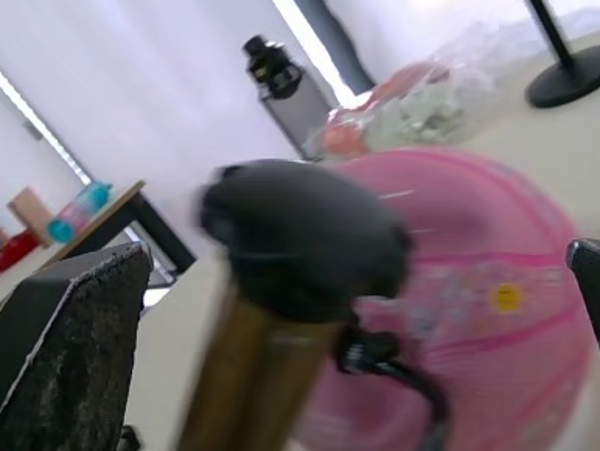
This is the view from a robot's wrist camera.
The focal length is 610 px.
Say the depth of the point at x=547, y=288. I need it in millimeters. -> about 239 mm
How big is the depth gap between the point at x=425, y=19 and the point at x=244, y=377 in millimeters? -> about 779 mm
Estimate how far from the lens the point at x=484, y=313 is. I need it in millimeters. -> about 238 mm
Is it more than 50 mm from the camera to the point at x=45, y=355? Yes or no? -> yes
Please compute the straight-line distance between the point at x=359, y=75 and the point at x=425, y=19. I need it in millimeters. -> about 177 mm
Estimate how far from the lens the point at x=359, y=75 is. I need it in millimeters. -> about 1076 mm
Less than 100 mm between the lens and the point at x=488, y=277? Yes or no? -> no
